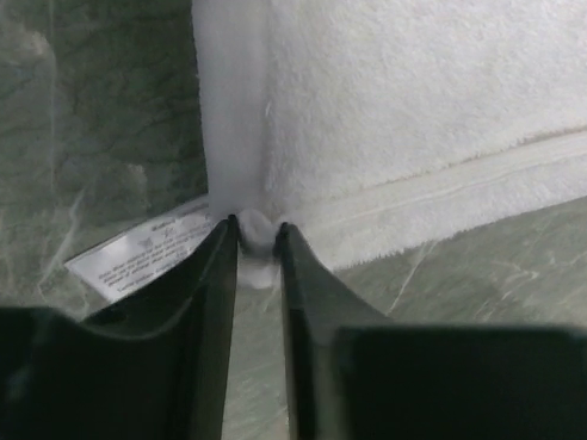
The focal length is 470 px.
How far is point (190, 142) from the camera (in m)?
0.14
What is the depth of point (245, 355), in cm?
22.2
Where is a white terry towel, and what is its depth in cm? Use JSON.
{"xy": [430, 61], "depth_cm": 14.4}
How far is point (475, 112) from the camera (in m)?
0.16
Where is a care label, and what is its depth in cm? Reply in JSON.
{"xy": [141, 254], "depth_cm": 16.3}
